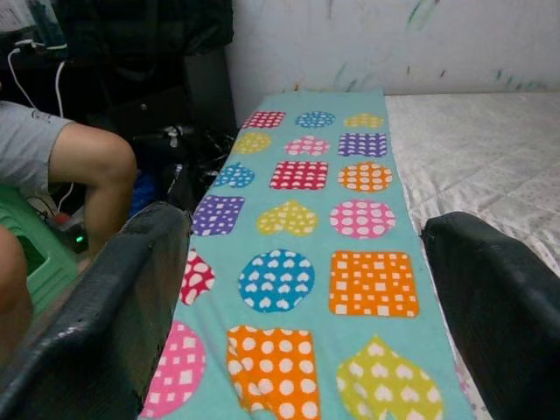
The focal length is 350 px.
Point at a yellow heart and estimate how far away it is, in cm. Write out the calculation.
Position in the image: (292, 218)
Edge pixels: (259, 217), (318, 218)
Size in pixels = √((318 - 259)² + (218 - 217)²) = 59 px
True size ≈ 12.2 cm
Depth = focal length · true size / size in pixels = 350 · 12.2 / 59 = 72.4 cm
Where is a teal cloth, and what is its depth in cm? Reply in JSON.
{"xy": [418, 339], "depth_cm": 48.6}
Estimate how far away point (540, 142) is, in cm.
90.4
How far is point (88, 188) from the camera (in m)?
0.865
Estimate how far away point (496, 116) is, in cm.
104.8
